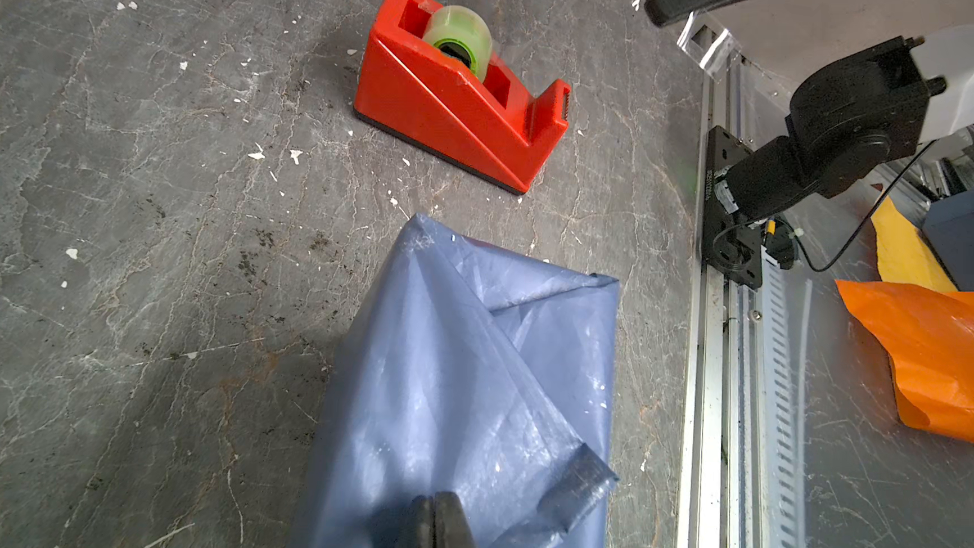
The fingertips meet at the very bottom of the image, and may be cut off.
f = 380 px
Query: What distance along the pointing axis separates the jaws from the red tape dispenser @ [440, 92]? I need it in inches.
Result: 8.9 inches
